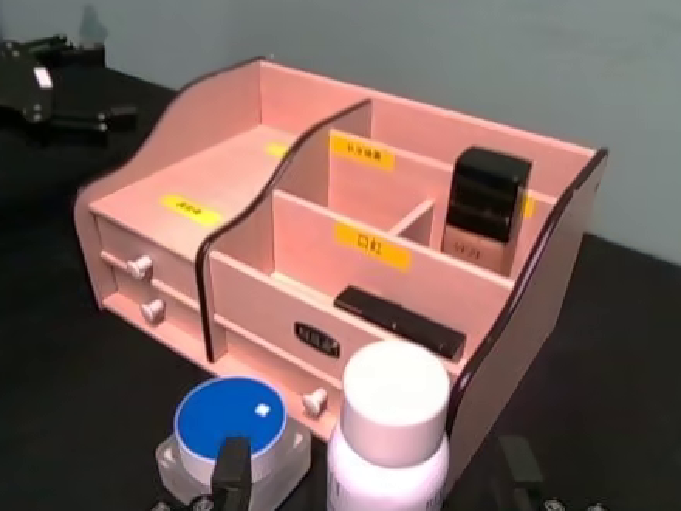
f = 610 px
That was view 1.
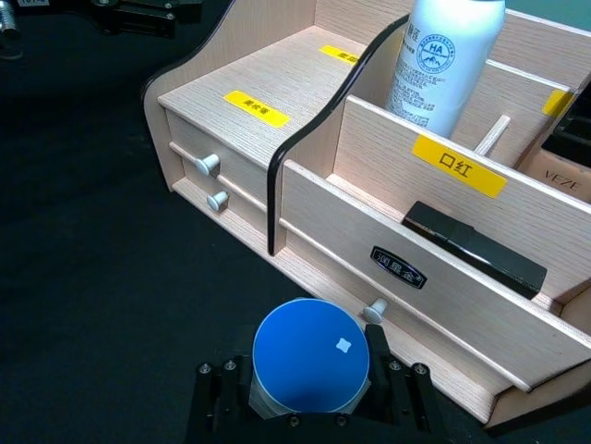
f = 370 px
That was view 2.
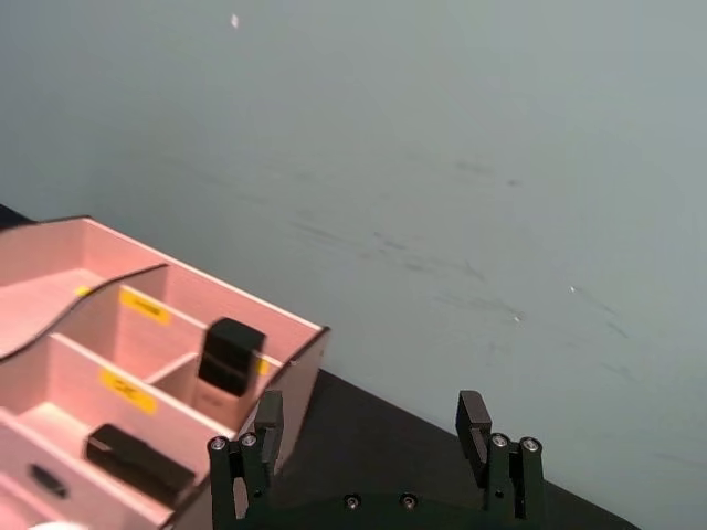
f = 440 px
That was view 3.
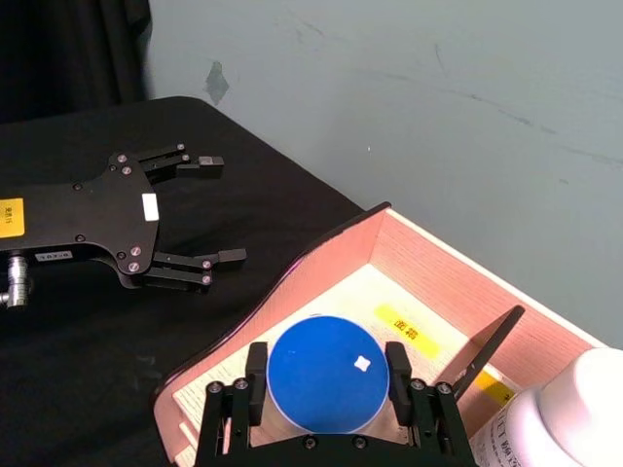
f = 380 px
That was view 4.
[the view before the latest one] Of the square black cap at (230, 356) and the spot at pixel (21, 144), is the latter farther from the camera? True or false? true
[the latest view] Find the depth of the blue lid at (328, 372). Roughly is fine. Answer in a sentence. It's about 15 cm away.
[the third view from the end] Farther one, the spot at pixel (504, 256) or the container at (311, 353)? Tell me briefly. Farther: the spot at pixel (504, 256)
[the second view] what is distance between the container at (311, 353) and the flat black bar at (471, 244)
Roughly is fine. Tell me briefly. Straight line: 11 cm.
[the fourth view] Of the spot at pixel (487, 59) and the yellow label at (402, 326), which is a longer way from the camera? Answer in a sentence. That's the spot at pixel (487, 59).
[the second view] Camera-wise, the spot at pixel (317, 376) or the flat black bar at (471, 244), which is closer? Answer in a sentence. The spot at pixel (317, 376) is nearer the lens.
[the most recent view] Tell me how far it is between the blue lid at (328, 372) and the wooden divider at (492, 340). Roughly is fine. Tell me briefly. About 11 cm apart.
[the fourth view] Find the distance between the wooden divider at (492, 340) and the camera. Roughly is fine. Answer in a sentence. That's 20 cm.
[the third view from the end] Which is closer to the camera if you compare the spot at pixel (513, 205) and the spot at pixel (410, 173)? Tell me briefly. the spot at pixel (513, 205)
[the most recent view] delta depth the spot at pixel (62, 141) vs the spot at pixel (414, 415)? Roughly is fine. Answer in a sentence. The spot at pixel (62, 141) is 41 cm farther back.
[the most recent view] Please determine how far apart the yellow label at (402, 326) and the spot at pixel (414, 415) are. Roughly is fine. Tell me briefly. roughly 13 cm
